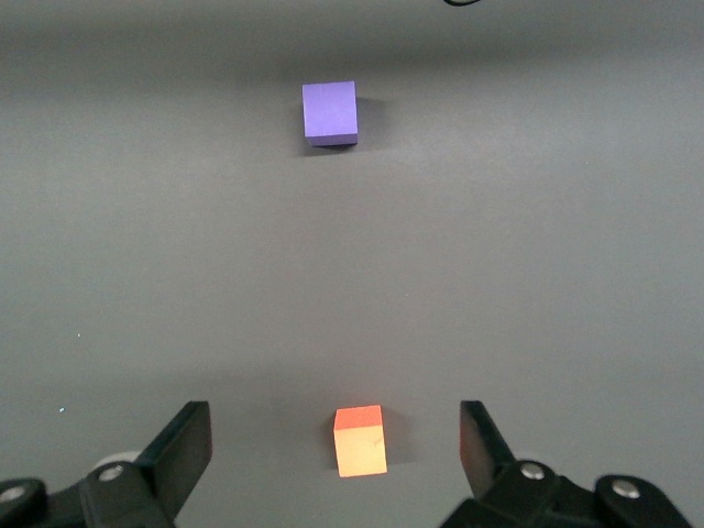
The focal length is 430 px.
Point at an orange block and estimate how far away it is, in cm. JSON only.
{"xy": [360, 441], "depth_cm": 53.1}
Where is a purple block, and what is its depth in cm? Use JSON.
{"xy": [331, 113], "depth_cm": 49.8}
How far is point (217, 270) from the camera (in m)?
0.571
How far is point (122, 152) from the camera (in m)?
0.559
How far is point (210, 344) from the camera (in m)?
0.581
